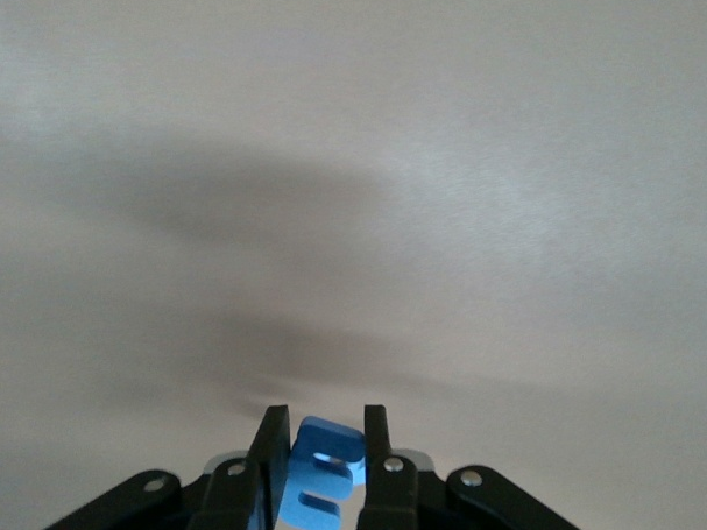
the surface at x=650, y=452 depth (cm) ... 23.0
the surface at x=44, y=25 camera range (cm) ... 20.0
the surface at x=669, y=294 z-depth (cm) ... 21.8
